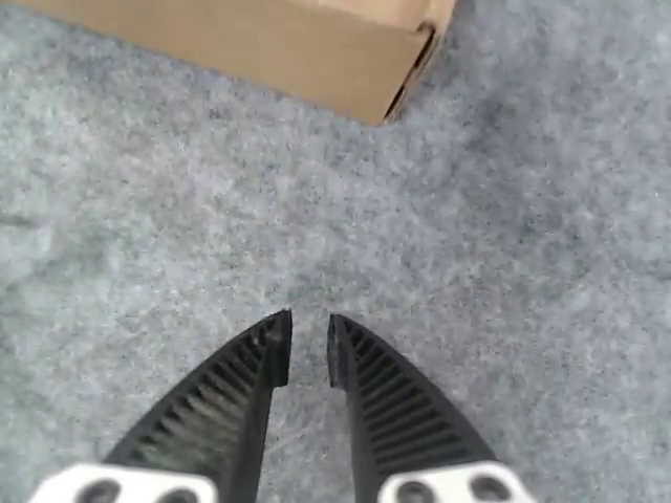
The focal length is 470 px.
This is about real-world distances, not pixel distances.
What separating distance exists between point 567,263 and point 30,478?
18.6cm

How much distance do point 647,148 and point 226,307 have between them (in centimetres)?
15.9

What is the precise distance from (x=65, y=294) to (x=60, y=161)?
43 millimetres

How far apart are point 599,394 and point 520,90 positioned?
0.361 feet

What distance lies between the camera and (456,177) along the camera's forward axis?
16.6 cm

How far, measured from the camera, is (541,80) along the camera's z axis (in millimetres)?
174

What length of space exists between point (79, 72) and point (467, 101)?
133 mm

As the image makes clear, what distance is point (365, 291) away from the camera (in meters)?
0.159

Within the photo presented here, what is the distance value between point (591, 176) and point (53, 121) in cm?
18.5

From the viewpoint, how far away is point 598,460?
159 mm

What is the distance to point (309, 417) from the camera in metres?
0.157

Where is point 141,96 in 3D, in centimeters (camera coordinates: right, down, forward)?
(-6.9, -5.2, 15.9)

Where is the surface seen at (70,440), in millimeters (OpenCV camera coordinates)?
(-84, 57, 145)

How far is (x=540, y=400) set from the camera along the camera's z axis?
15.9cm

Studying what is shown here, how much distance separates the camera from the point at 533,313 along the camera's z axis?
16.2 centimetres

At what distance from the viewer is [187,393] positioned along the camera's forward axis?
9.6cm

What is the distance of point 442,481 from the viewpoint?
0.075 meters

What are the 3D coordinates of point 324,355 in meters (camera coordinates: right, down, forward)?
(-0.007, 0.034, 0.158)
